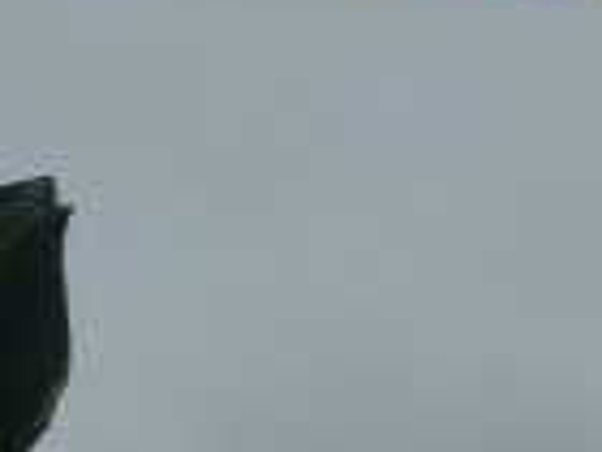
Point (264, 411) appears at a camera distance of 280 millimetres.
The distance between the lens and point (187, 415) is 285 millimetres.
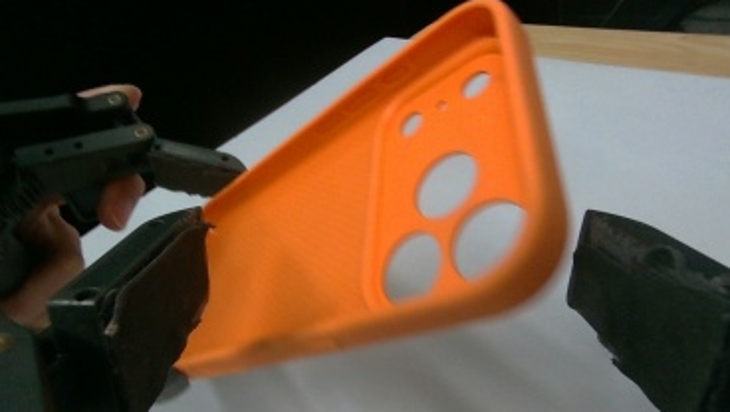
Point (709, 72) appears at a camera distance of 359 millimetres.
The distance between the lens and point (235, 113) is 1063 millimetres.
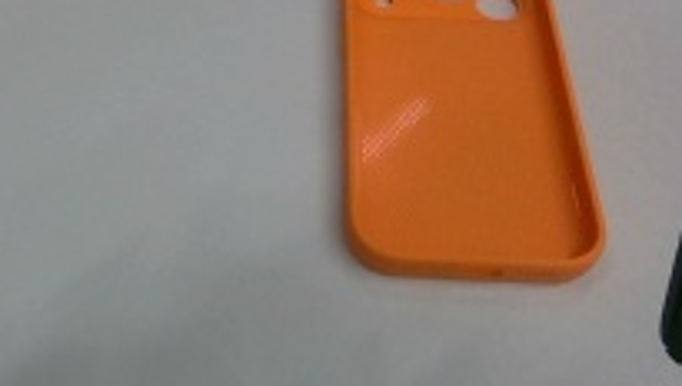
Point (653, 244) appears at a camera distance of 232 millimetres.
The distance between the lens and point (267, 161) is 236 millimetres.
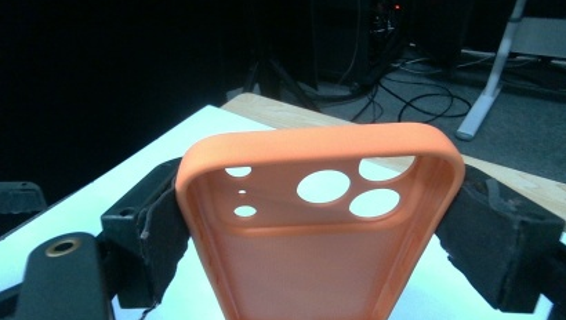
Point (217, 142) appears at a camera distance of 73 millimetres.
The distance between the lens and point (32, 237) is 397 millimetres.
